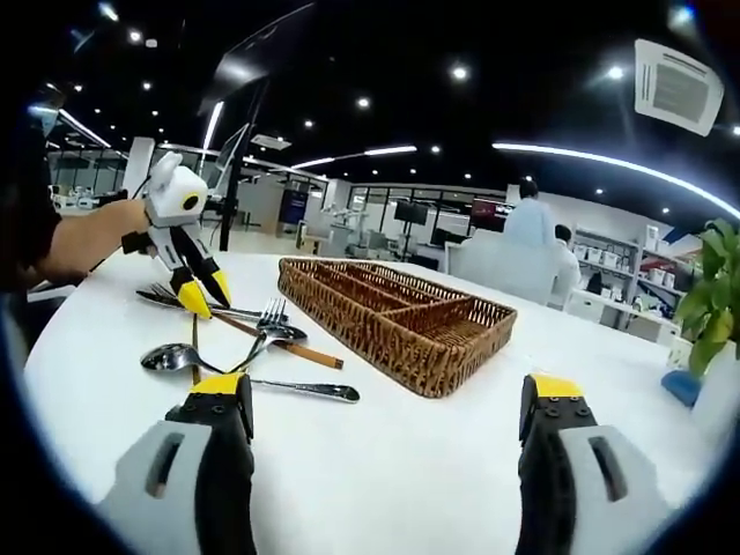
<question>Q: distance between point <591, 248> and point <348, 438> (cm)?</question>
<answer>498</answer>
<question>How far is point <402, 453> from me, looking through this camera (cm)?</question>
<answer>13</answer>
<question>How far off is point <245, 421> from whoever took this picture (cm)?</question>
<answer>7</answer>
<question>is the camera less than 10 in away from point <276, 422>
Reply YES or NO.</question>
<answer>YES</answer>
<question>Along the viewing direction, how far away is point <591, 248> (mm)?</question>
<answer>3270</answer>
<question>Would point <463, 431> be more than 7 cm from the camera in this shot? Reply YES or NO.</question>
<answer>YES</answer>
